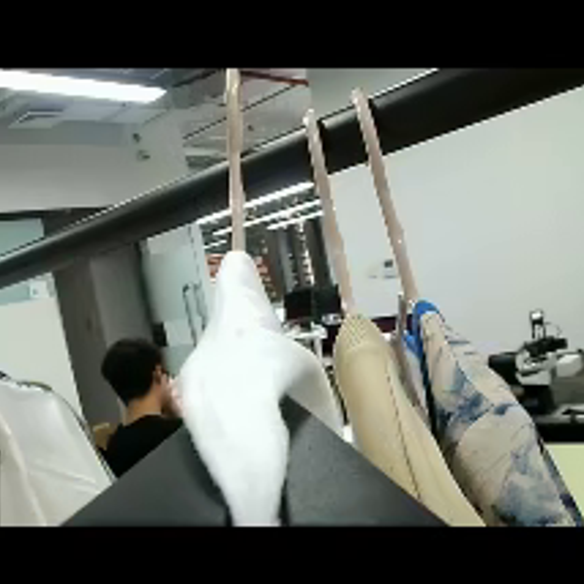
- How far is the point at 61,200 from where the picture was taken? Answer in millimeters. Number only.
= 5684
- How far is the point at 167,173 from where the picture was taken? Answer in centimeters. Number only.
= 643.0
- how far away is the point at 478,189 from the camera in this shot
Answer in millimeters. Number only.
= 4806
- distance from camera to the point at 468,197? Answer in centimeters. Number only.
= 485.8
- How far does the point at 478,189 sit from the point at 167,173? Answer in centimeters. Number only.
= 314.6
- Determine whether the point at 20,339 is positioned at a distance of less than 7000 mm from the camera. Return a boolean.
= true
